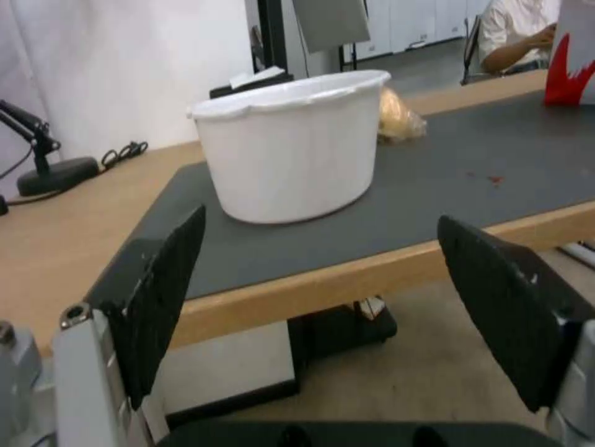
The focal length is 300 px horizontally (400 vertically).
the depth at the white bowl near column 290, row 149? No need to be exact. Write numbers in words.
twenty-seven centimetres

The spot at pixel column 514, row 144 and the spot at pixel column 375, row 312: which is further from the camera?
the spot at pixel column 375, row 312

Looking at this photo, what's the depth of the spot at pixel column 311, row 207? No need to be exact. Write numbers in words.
thirty centimetres

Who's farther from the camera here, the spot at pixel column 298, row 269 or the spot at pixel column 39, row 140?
the spot at pixel column 39, row 140

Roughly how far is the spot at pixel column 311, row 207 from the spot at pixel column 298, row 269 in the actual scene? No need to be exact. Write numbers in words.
seven centimetres

